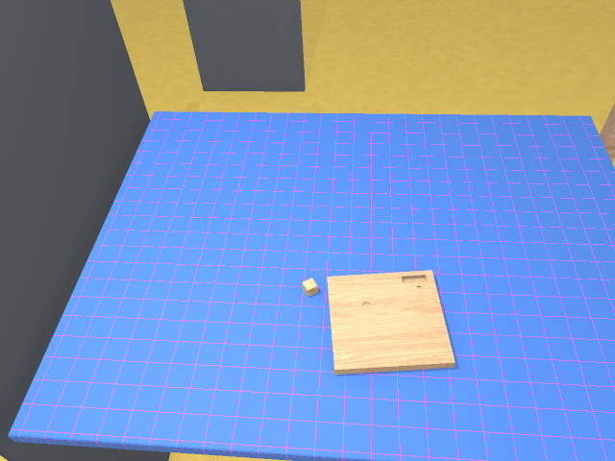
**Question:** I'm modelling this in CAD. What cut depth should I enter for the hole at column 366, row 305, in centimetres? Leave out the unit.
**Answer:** 0.4

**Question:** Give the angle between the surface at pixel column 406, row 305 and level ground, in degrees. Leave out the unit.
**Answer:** 0

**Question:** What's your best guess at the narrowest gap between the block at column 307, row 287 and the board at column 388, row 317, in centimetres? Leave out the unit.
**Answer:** 2.0

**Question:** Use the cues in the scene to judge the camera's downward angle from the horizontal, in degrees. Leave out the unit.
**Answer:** 48

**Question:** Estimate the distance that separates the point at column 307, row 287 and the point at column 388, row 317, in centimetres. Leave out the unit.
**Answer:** 16.4

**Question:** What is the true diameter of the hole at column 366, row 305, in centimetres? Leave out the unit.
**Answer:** 1.6

